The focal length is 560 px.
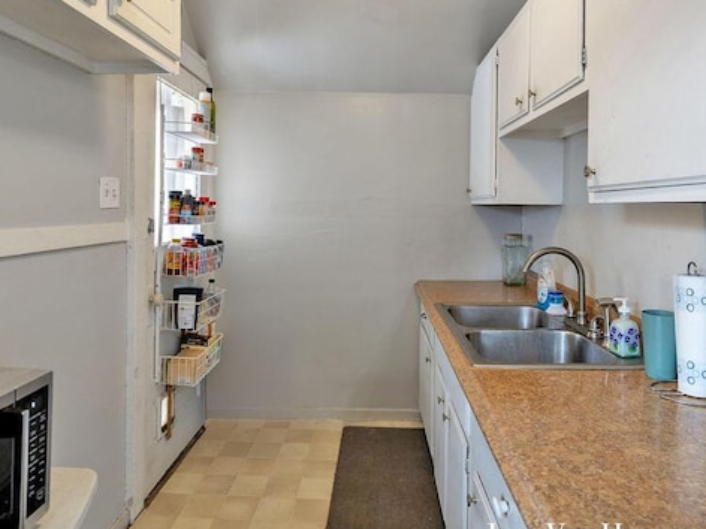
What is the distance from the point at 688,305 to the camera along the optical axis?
4.09 ft

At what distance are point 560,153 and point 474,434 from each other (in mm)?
1595

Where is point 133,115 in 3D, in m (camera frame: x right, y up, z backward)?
(-0.82, 0.56, -2.12)

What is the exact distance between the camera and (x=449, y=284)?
3.18 m

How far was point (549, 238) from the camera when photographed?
2.78 metres

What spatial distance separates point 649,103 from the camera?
110cm

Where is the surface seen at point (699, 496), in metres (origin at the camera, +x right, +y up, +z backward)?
(0.52, -0.35, -0.82)

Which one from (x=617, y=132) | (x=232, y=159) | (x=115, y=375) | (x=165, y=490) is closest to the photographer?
(x=617, y=132)

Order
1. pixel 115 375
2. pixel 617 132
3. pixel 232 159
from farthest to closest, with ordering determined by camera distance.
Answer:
pixel 232 159 → pixel 115 375 → pixel 617 132

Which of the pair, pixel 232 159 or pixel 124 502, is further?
pixel 232 159

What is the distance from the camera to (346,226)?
3.34m

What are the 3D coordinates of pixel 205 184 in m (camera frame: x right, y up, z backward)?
(-0.82, 0.45, -3.13)

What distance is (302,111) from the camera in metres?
3.29

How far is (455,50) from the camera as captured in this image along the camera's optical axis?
2.97m

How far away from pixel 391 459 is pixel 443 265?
1.16 metres

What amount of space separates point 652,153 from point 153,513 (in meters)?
2.29

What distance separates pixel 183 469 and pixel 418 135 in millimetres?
2210

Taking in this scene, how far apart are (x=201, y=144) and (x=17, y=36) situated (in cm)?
156

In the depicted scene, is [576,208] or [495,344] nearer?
[495,344]

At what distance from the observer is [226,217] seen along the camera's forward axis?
333 cm

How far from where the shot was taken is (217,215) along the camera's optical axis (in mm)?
3329

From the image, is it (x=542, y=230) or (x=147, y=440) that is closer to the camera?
(x=147, y=440)

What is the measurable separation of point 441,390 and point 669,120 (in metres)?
1.27
